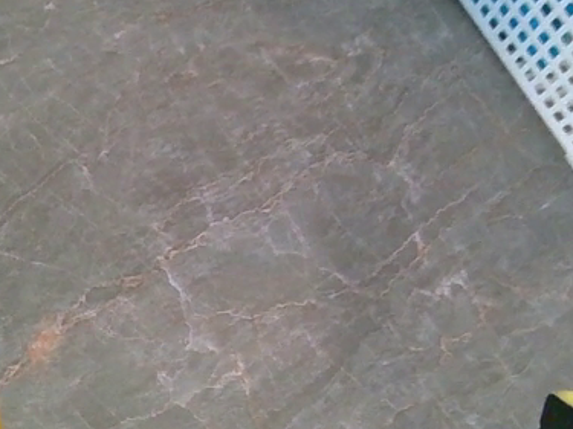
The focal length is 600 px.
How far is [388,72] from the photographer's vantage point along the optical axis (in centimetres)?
37.2

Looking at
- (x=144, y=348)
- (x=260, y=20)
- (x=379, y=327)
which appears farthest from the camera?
(x=260, y=20)

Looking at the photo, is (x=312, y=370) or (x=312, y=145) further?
(x=312, y=145)

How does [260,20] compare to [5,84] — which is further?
[260,20]

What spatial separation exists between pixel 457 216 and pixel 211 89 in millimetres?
156

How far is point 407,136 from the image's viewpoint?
0.357 m

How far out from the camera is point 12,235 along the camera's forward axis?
0.257m

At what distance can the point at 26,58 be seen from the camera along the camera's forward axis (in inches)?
11.51

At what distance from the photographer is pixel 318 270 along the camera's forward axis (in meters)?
0.302

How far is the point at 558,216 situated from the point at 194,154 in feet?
0.741

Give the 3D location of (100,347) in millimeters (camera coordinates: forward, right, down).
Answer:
(253, -79, 56)

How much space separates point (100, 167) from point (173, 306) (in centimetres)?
7.6

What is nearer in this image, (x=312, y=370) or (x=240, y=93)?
(x=312, y=370)

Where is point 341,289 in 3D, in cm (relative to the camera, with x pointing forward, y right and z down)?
(30.3, 2.7, 3.7)

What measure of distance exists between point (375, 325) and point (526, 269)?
0.107 meters

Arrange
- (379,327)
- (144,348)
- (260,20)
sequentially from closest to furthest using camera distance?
(144,348) → (379,327) → (260,20)

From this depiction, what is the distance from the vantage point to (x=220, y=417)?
259mm

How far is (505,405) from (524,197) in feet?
0.417

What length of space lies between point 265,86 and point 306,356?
0.149 m

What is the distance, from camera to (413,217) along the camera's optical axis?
0.335 metres

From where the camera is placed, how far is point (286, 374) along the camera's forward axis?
10.87 inches

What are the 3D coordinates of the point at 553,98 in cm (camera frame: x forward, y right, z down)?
(37.1, 16.3, -7.1)

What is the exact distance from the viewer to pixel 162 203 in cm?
28.7
